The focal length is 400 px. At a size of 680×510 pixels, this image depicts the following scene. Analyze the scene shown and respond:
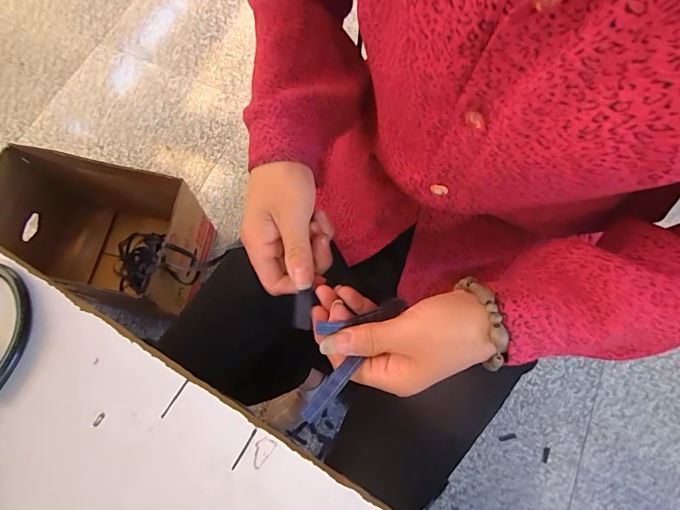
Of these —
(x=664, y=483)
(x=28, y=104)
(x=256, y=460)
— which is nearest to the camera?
(x=256, y=460)

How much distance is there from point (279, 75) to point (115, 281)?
94.8cm

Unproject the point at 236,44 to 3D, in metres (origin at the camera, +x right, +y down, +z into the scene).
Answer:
(-0.354, -0.712, 1.356)

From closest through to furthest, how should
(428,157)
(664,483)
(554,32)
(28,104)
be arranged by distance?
1. (554,32)
2. (428,157)
3. (664,483)
4. (28,104)

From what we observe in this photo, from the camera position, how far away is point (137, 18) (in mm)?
1363

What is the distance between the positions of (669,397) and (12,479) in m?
1.321

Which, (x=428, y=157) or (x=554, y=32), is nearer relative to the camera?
(x=554, y=32)

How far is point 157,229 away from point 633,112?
1.169m

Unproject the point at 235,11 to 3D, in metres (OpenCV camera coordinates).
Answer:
(-0.369, -0.851, 1.406)

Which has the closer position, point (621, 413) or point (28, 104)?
point (621, 413)

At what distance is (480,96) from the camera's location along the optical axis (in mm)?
228

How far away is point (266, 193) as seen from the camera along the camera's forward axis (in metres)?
0.296

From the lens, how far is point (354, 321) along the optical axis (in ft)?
0.921

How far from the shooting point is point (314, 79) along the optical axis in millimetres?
326

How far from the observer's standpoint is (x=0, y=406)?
24.5 centimetres

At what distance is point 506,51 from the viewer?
0.204 meters

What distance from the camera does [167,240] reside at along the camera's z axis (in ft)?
2.696

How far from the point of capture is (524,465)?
0.970 meters

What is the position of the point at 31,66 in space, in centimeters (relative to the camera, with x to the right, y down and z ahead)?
(-100.9, -61.3, 127.3)

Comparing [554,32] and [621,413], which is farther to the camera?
[621,413]

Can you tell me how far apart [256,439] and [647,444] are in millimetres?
1150

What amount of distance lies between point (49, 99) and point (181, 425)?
1.423 metres

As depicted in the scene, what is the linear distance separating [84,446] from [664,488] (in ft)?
4.103
